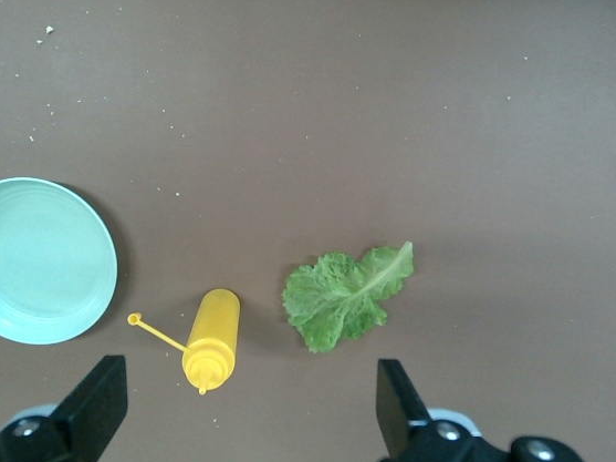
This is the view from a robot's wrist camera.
<question>Check whether the width of the green lettuce leaf is under 0.05 meters.
[A] Yes
[B] No</question>
<answer>[B]</answer>
<question>From the camera's point of view, which is nearer: the mint green plate or the yellow squeeze bottle?
[A] the mint green plate
[B] the yellow squeeze bottle</question>
<answer>[B]</answer>
<question>Estimate the distance between the camera and the green lettuce leaf.
[A] 1.032 meters
[B] 0.503 meters
[C] 2.118 meters</question>
<answer>[B]</answer>
